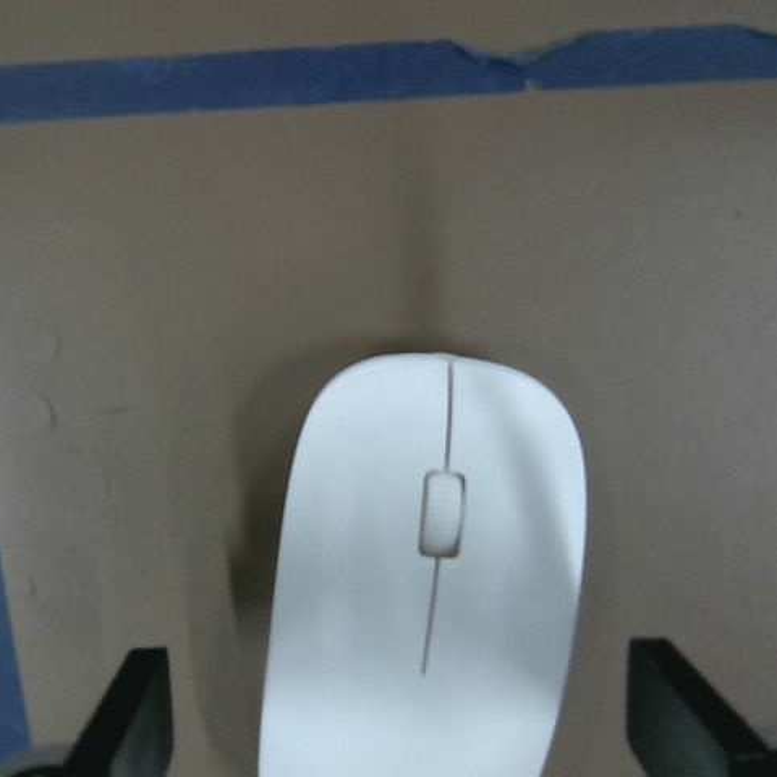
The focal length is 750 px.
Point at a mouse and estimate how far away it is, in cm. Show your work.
Location: (434, 525)
Edges: (279, 557), (580, 589)
Apparent size = √((580 − 279)² + (589 − 557)²) = 303 px
True size ≈ 5.7 cm
Distance from the camera = focal length × true size ÷ apparent size = 750 × 5.7 ÷ 303 = 14.1 cm
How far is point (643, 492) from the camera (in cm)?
15.9
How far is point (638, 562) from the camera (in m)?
0.164
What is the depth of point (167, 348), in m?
0.148
